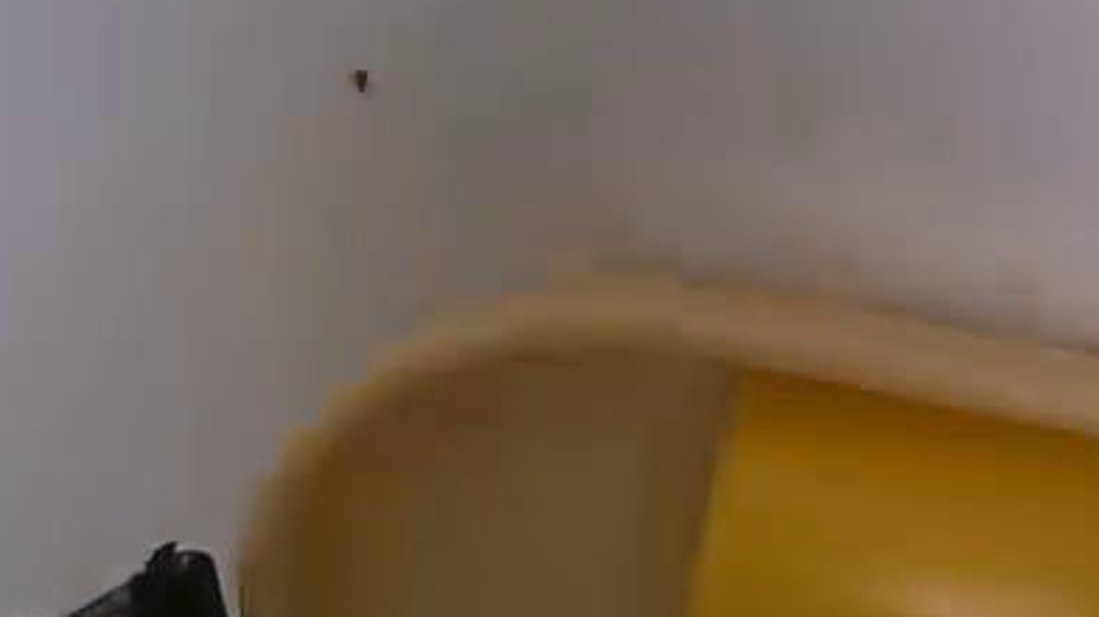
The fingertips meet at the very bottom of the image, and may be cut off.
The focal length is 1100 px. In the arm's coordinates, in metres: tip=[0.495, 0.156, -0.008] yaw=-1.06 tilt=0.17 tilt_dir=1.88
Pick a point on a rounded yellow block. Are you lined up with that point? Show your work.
Rounded yellow block: at (906, 573)
Where the gripper would land: (711, 612)
Error right in the image ≈ 0.016 m
Error up in the image ≈ 0.015 m
Image right, in the arm's axes = (cos(yaw), sin(yaw)) = (cos(-1.06), sin(-1.06)) = (0.489, -0.872)
Image up, in the arm's axes = (-sin(yaw), cos(yaw)) = (0.872, 0.489)
Move = error right · image right + error up · image up = 0.016 · (0.489, -0.872) + 0.015 · (0.872, 0.489) = (0.021, -0.007) m
Goal = tip + move = (0.495, 0.156) + (0.021, -0.007) = (0.516, 0.149) m
Distance to move = √(0.021² + (-0.007)²) = 0.022 m
Lined up (within 0.02 m)? 0.022 ≥ 0.02, so no
